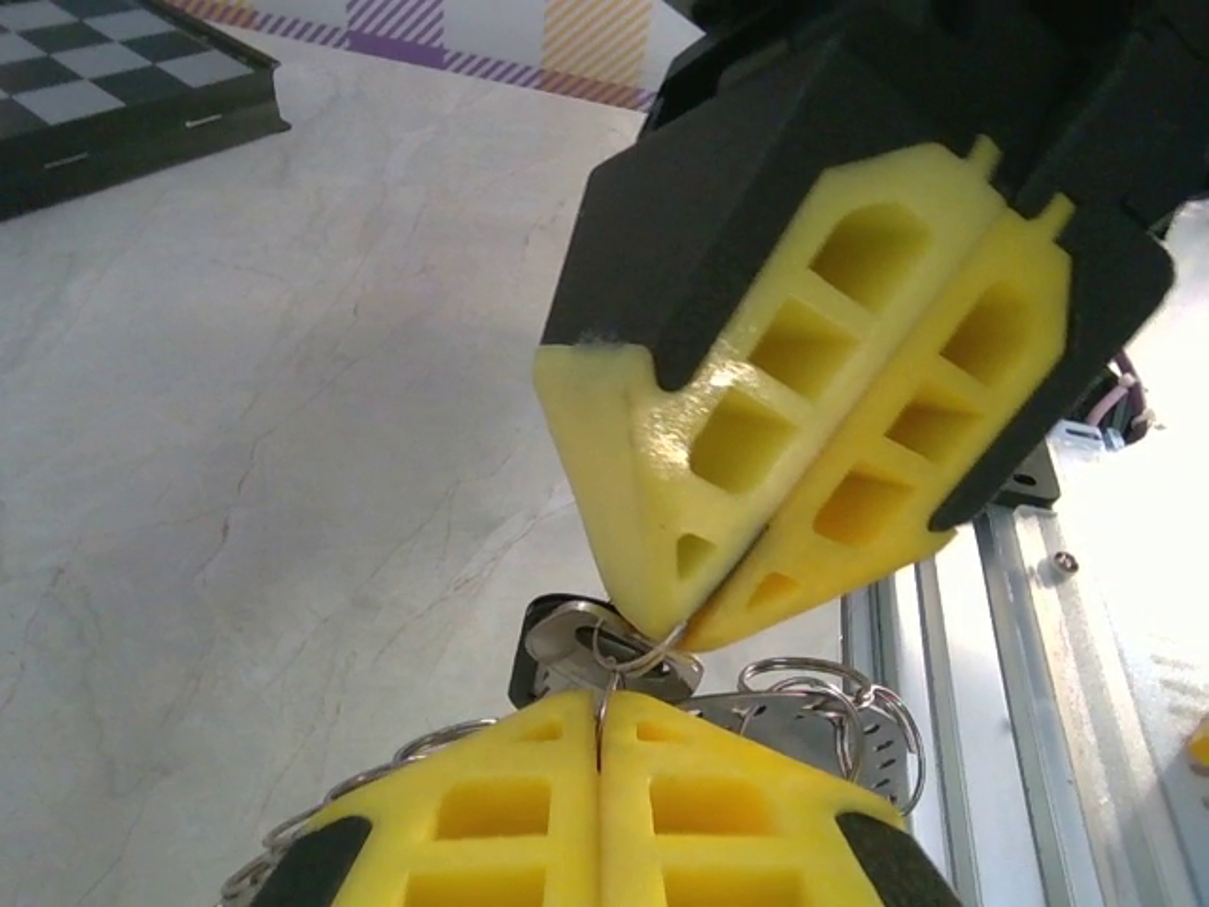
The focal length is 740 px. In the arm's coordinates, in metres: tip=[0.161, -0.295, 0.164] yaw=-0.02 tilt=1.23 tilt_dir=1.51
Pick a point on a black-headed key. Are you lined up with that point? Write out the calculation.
Black-headed key: pixel (552, 641)
Spot straight below the gripper: below the image
Gap right in the image ≈ -0.006 m
Gap up in the image ≈ 0.015 m
Image right, in the arm's axes = (cos(yaw), sin(yaw)) = (cos(-0.02), sin(-0.02)) = (1.000, -0.020)
Image up, in the arm's axes = (-sin(yaw), cos(yaw)) = (0.020, 1.000)
Move = gap right · image right + gap up · image up = -0.006 · (1.000, -0.020) + 0.015 · (0.020, 1.000) = (-0.006, 0.015) m
Target = tip + move = (0.161, -0.295) + (-0.006, 0.015) = (0.155, -0.280) m
Distance to move = √((-0.006)² + 0.015²) = 0.016 m
Lined up (within 0.02 m)? 0.016 < 0.02, so yes
